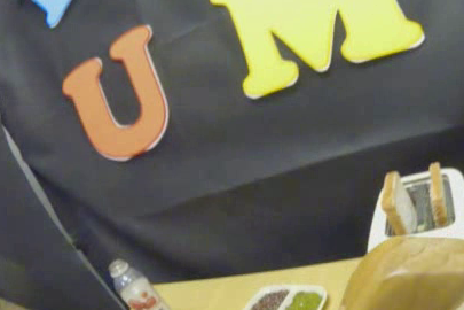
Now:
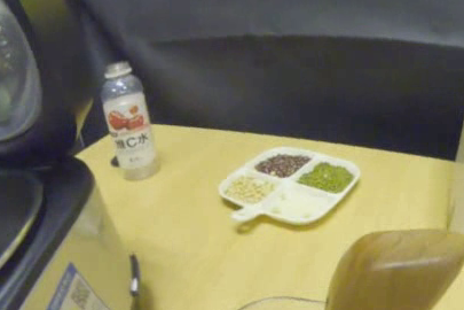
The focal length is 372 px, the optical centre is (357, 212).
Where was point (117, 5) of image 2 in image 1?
[94, 187]
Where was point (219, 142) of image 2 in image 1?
[219, 296]
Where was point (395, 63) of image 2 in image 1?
[329, 178]
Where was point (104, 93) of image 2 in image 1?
[118, 286]
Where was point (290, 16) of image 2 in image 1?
[230, 166]
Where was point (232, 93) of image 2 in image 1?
[218, 239]
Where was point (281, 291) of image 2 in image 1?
out of view
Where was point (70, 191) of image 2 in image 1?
out of view
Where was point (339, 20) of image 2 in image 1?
[268, 157]
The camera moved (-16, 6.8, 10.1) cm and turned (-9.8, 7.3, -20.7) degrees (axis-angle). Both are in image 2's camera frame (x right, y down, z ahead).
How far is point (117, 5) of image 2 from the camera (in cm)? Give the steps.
Same point in image 1: (94, 187)
Lens distortion: too large to triangulate
Depth by eye ≈ 56.8 cm
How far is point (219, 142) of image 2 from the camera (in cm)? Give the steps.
Same point in image 1: (219, 296)
Lens distortion: too large to triangulate
Depth by eye ≈ 60.1 cm
